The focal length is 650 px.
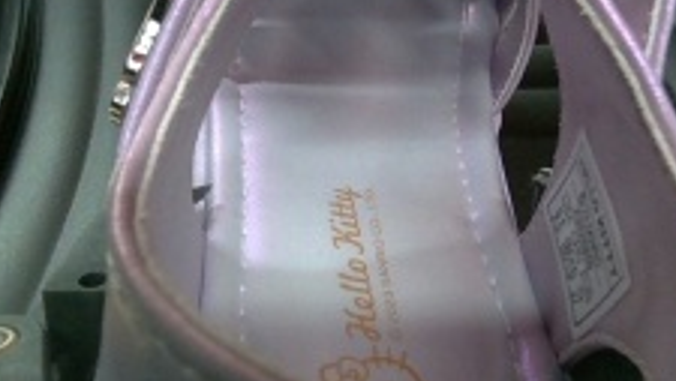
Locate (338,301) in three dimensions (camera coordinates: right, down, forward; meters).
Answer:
(0.000, 0.015, 0.091)

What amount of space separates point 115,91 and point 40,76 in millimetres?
20

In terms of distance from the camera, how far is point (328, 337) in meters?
0.09

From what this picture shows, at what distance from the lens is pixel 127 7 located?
0.632ft

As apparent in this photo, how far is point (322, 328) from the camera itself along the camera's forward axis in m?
0.09

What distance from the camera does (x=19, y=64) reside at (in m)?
0.16

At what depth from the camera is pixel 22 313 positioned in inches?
5.10

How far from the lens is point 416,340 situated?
8.9cm

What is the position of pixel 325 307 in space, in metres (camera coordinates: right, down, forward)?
(-0.002, 0.016, 0.090)

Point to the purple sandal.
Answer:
(416,223)

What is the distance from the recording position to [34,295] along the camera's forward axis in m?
0.13

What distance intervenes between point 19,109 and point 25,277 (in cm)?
4.8

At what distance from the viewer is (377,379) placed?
0.280 ft
